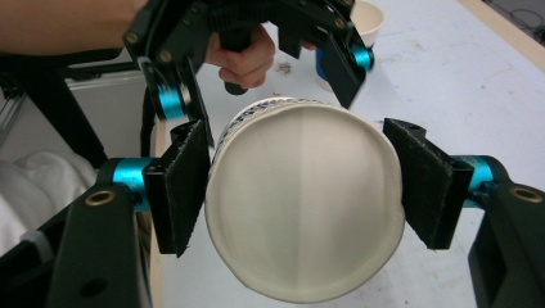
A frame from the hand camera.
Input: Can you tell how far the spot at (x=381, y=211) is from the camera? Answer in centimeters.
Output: Approximately 8.7cm.
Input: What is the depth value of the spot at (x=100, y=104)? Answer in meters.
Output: Maybe 1.301m.
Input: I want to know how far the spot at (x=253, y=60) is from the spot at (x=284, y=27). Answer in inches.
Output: roughly 2.0in
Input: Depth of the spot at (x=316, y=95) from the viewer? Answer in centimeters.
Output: Approximately 36.7cm.
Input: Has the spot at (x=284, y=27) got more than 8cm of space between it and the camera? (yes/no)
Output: yes
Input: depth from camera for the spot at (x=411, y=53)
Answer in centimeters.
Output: Estimated at 41.1cm.
